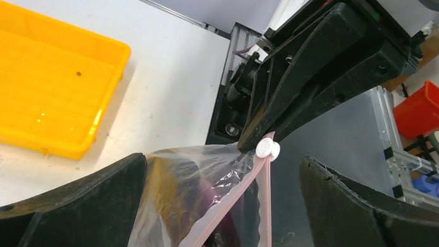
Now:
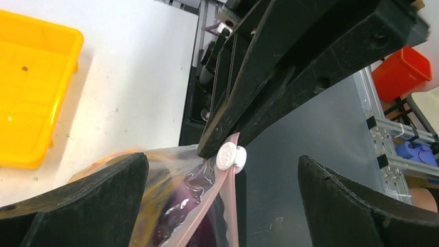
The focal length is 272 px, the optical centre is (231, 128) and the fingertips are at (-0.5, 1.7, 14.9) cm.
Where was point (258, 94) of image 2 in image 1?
[291, 104]
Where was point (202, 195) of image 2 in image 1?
[242, 176]
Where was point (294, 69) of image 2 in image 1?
[318, 87]
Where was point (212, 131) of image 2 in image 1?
[252, 130]
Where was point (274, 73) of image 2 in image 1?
[304, 89]
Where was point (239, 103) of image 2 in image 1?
[276, 109]
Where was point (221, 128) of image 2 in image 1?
[260, 128]
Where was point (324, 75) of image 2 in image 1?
[341, 92]
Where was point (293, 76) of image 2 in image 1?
[317, 92]
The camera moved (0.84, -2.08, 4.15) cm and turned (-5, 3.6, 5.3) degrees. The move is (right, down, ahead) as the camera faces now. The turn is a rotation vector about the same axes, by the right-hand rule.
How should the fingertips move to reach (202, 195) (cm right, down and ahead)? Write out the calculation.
In image 1: (242, 176)
Lens distortion: small
Corrected for the turn = (242, 176) rotated by (5, -3.6, -5.3) degrees = (228, 151)
Parallax in y = 151 - 195 = -44 px
Pixels from centre = 151 - 128 = 23 px
Depth = (focal length * move down - pixels from centre * move ahead) / parallax = (272 * (-2.08) - 23 * 4.15) / (-44) = (-565.76 - 95.45) / (-44) = -661.21 / (-44) = 15.0 cm
Right of the camera = (x - centre x) * depth / focal length = (202 - 231) * 15.0 / 272 = -1.6 cm
Down from the camera = (y - centre y) * depth / focal length = (195 - 128) * 15.0 / 272 = 3.7 cm
Offset = (right, down, depth) - fingertips = (-1.6, 3.7, 15.0) - (-0.5, 1.7, 14.9) = (-1.1, 2.0, 0.1) cm
Is that point where the fingertips would close? maybe
